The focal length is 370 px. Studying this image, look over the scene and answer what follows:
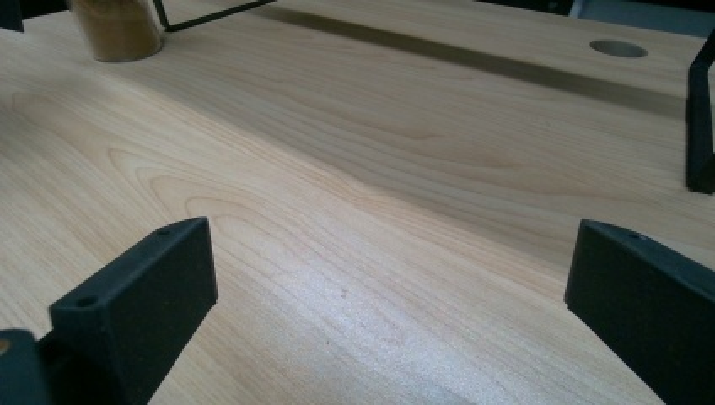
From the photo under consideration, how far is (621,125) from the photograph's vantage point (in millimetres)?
336

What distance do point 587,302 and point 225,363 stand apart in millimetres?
145

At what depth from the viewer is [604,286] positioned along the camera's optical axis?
0.085 m

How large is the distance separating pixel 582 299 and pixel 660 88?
437mm

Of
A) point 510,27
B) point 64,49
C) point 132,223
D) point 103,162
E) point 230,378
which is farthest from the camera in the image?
point 510,27

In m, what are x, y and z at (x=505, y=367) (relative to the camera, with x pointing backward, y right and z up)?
(-0.166, 0.067, -0.075)

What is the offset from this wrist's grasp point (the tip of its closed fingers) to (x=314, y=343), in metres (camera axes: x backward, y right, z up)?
(-0.059, -0.029, -0.060)

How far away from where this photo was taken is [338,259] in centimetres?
21.0

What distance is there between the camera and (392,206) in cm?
24.6

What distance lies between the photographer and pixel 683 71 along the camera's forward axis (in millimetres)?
434

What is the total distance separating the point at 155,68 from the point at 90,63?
0.077 meters

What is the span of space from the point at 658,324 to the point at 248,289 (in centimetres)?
17.0

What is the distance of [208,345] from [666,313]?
0.553 ft

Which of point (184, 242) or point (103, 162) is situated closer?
point (184, 242)

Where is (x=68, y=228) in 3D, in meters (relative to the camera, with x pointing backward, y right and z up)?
(-0.224, -0.177, -0.016)

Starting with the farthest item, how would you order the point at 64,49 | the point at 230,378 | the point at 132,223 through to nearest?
the point at 64,49 > the point at 132,223 > the point at 230,378

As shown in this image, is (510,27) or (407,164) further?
(510,27)

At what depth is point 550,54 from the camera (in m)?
0.464

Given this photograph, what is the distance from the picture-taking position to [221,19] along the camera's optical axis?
1.775 ft

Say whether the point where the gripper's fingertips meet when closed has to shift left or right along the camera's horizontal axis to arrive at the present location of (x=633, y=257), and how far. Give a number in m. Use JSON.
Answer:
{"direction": "right", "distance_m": 0.049}

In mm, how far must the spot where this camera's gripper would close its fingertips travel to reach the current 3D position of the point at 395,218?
126

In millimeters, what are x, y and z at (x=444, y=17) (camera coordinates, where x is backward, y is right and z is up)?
(-577, 138, 292)

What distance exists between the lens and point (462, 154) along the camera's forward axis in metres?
0.295

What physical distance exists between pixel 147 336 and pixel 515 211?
0.760ft

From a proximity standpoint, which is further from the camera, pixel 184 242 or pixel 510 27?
pixel 510 27

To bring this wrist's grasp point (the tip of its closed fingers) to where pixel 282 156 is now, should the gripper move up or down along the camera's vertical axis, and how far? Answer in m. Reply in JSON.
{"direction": "up", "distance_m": 0.042}

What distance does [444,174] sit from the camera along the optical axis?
27.4cm
